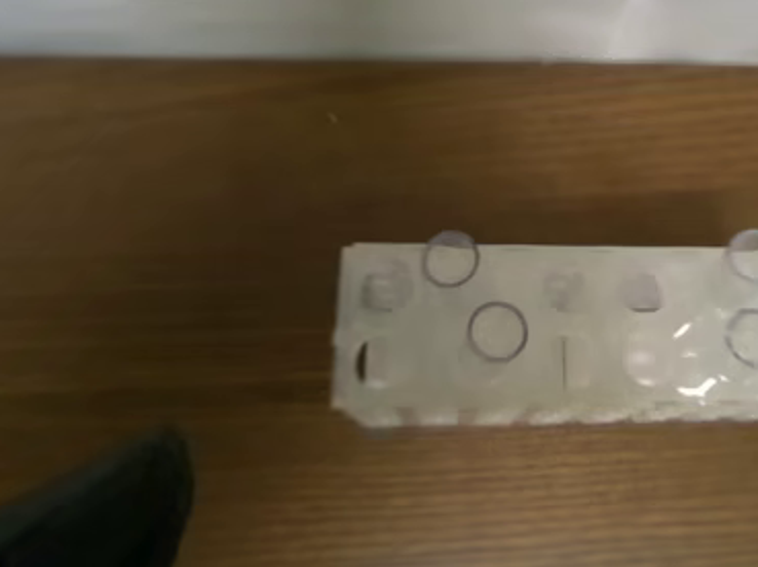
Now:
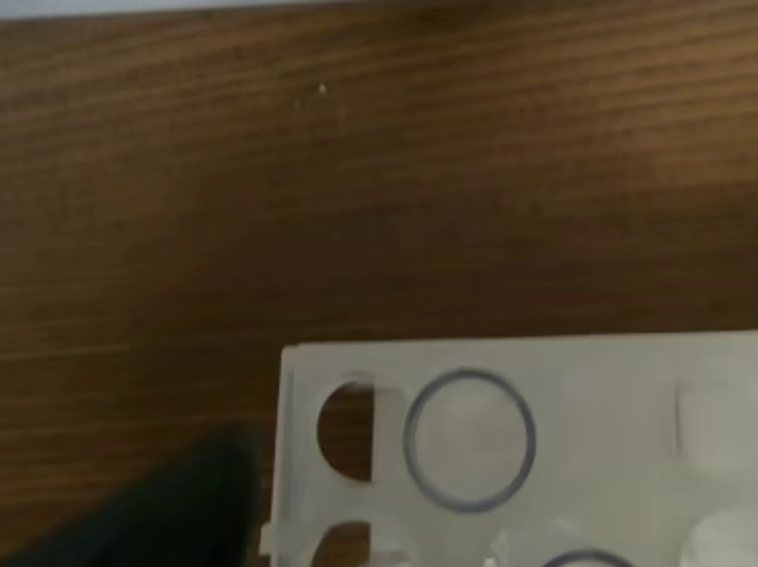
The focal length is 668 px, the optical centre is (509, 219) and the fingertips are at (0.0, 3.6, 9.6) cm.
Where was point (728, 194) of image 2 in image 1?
[605, 202]
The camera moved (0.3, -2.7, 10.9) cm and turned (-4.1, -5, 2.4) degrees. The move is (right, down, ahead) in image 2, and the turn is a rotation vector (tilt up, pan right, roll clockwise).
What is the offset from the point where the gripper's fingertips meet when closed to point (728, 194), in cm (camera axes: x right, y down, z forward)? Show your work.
Match in image 1: (605, 202)
Lens distortion: small
Without the rotation = (605, 202) rotated by (4.1, 5, -2.4) degrees = (664, 148)
Parallax in x = 664 - 728 = -64 px
Pixels from centre = 664 - 509 = 155 px
Depth = (focal length × move right - pixels from centre × move ahead) / parallax = (668 × 0.3 - 155 × 10.9) / (-64) = (200.4 - 1689.5) / (-64) = -1489.1 / (-64) = 23.3 cm
Right of the camera = (x - centre x) × depth / focal length = (728 - 509) × 23.3 / 668 = 7.6 cm
Down from the camera = (y - centre y) × depth / focal length = (194 - 219) × 23.3 / 668 = -0.9 cm
From the fingertips = (right, down, depth) - fingertips = (7.6, -0.9, 23.3) - (0.0, 3.6, 9.6) = (7.6, -4.5, 13.7) cm
Is that point where the fingertips would close? no
